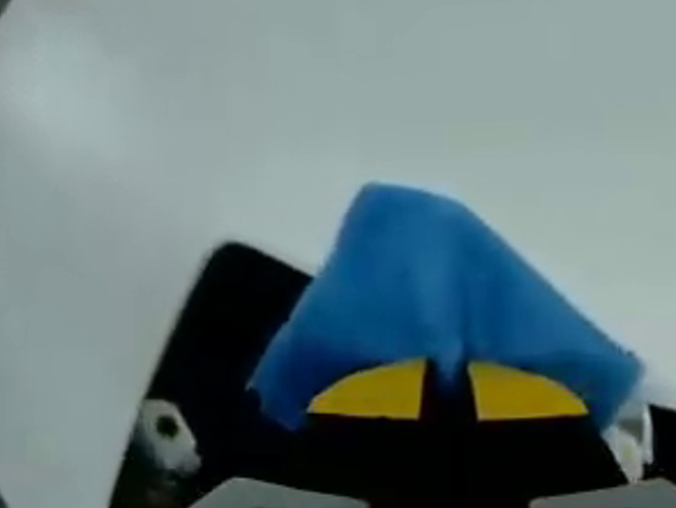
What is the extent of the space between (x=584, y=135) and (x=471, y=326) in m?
0.079

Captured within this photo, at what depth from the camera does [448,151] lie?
0.164m

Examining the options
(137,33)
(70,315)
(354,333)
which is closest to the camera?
(354,333)

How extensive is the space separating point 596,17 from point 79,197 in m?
0.279

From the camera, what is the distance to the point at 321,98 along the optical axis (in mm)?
196

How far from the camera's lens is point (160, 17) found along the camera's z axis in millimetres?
280

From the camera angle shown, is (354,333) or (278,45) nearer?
(354,333)

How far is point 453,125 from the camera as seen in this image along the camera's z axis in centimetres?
16.5

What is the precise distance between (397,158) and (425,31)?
0.196 feet

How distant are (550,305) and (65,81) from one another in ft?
1.182

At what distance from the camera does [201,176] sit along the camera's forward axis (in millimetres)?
213

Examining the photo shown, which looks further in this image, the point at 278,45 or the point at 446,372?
the point at 278,45

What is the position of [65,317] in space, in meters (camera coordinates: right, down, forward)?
(-0.146, 0.041, 0.232)

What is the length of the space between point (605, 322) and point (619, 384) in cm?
2.7

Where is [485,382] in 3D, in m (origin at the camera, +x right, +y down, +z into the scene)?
(0.031, 0.029, 0.101)

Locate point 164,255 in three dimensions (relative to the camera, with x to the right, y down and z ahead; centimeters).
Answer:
(-7.8, 0.3, 21.0)

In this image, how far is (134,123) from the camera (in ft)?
0.825

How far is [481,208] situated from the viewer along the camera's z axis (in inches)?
6.01

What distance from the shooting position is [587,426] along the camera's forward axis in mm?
81

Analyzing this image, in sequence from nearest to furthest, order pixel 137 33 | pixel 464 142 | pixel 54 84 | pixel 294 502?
pixel 294 502
pixel 464 142
pixel 137 33
pixel 54 84

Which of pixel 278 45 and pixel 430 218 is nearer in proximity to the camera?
pixel 430 218

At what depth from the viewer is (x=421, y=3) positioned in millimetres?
188

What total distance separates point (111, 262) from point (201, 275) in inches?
2.69
